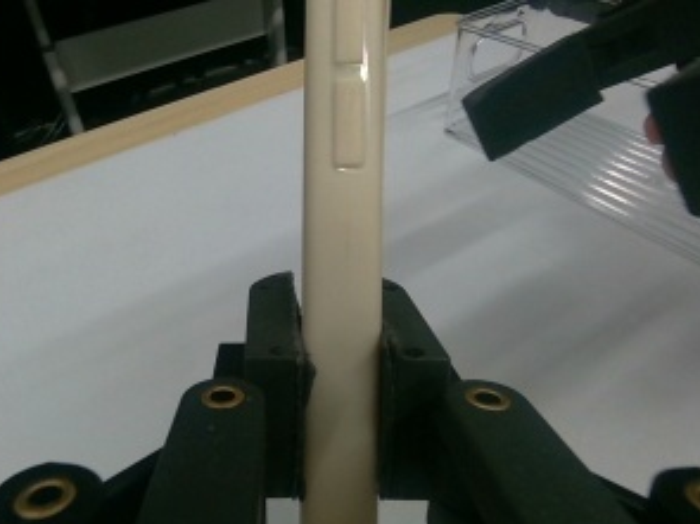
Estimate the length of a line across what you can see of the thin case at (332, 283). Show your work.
Real size ≈ 1.2 cm
Opposite edges: (302, 283), (381, 285)
Apparent size = √((381 - 302)² + (285 - 283)²) = 79 px
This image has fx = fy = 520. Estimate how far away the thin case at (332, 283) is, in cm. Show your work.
Distance = focal length × real size / apparent size = 520 × 1.2 / 79 = 7.9 cm
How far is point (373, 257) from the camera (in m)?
0.080
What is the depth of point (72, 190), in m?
0.354
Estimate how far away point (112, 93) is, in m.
1.742
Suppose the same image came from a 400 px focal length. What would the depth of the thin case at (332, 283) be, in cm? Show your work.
Distance = focal length × real size / apparent size = 400 × 1.2 / 79 = 6.1 cm
